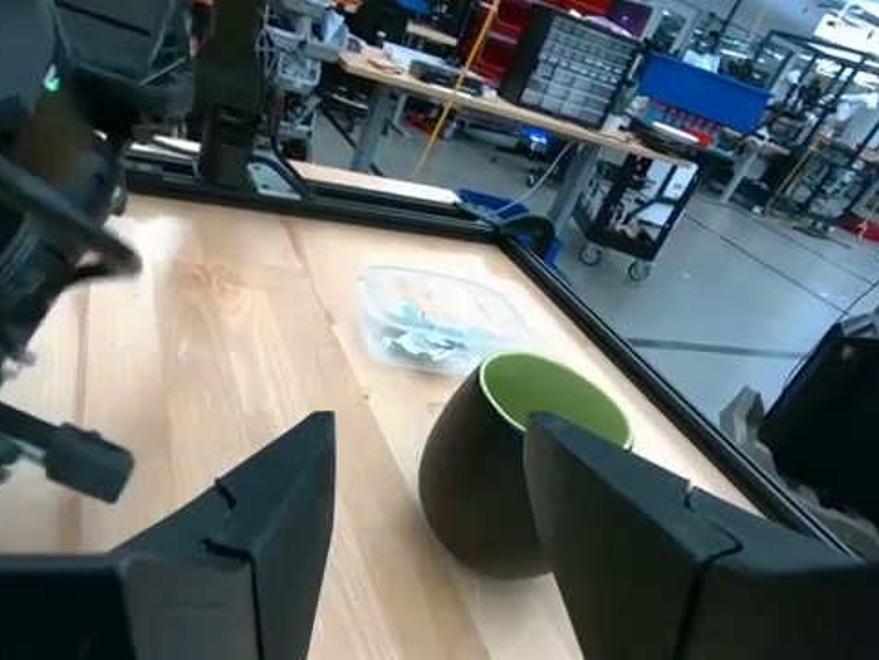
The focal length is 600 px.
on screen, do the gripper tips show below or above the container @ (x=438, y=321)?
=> The gripper tips appear below the container @ (x=438, y=321) in the image.
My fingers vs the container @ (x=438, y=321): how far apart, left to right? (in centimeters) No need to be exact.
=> My estimate is 5 cm to the right.
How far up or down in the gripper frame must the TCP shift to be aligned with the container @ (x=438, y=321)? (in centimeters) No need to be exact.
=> Move the gripper 13 cm down.
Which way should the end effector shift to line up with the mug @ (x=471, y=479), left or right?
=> The answer is right.
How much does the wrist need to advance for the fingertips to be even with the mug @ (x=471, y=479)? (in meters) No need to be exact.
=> Around 0.16 m forward.
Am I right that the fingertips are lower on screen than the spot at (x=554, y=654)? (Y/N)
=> N.
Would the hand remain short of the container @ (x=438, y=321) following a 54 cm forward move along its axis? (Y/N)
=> N.
